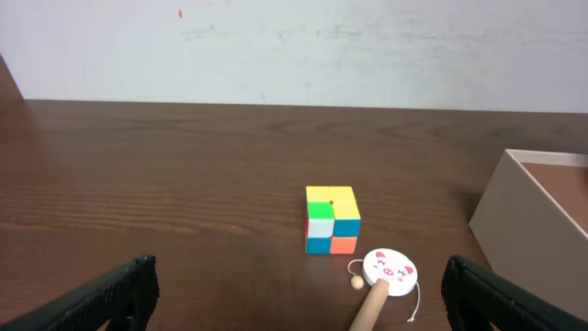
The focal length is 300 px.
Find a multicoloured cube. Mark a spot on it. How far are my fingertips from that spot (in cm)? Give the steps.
Where the fingertips would meet: at (294, 271), depth ≈ 9.5 cm
Multicoloured cube: at (333, 221), depth ≈ 27.9 cm
Ahead = object depth - fingertip depth = 27.9 - 9.5 = 18.4 cm
Right of the fingertips ≈ 3.5 cm
Down from the fingertips ≈ 1.8 cm
Straight-line distance = sqrt(ahead^2 + right^2 + down^2) = sqrt(18.4^2 + 3.5^2 + 1.8^2) = 18.8 cm
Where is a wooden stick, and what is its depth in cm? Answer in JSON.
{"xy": [370, 309], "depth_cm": 24.5}
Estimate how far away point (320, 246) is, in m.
0.30
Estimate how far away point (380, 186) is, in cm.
40.4
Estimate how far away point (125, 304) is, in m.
0.08
